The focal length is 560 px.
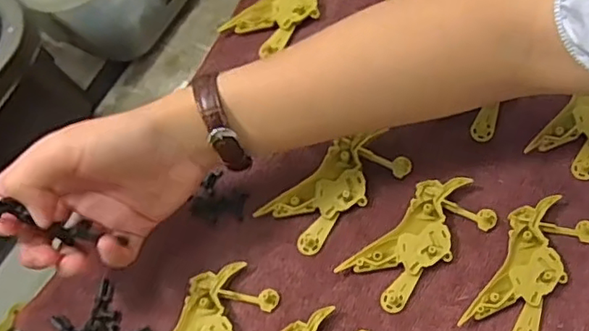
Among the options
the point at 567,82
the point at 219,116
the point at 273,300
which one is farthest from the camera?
the point at 273,300

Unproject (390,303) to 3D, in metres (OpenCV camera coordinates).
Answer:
(0.063, 0.091, 0.359)

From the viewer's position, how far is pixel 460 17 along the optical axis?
302 mm

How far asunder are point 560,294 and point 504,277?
3.8 cm

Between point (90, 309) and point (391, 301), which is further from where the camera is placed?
point (90, 309)

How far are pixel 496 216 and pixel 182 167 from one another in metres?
0.201

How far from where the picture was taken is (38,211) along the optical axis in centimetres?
32.7

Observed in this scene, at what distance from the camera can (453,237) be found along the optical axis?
36.8 cm

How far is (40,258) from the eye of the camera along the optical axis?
1.140ft

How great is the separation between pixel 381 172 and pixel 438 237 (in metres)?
0.065

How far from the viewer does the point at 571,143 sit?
1.214 ft

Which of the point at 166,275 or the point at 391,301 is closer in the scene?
the point at 391,301

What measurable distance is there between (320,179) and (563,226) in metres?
0.171

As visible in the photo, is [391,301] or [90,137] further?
[391,301]

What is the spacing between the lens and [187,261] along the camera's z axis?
1.342 feet

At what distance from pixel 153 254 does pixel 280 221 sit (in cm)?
9.0

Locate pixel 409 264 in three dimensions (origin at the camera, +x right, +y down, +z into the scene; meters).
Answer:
(0.076, 0.065, 0.362)

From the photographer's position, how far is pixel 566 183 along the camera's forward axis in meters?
0.363

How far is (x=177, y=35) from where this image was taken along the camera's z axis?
502 millimetres

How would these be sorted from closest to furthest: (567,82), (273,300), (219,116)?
(567,82) → (219,116) → (273,300)

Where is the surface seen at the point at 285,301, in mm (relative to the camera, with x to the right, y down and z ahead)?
(-5, 92, 380)

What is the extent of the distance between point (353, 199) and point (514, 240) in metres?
0.113

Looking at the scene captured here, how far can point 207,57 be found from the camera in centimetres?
48.1
